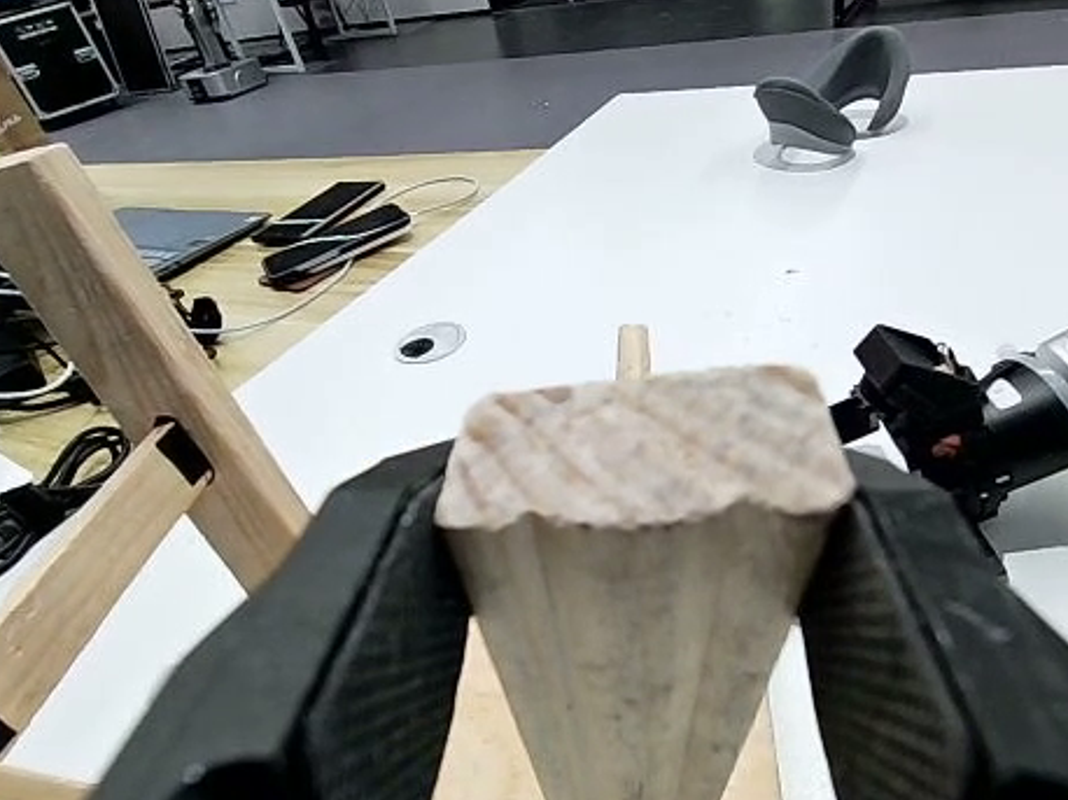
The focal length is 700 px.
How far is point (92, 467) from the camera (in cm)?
47.8
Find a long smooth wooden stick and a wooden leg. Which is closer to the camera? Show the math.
Long smooth wooden stick: at (68, 278), depth ≈ 15.8 cm
Wooden leg: at (633, 523), depth ≈ 6.8 cm
Compare the depths: 6.8 < 15.8
Answer: wooden leg
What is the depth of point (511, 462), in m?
0.073
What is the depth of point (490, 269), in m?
0.641
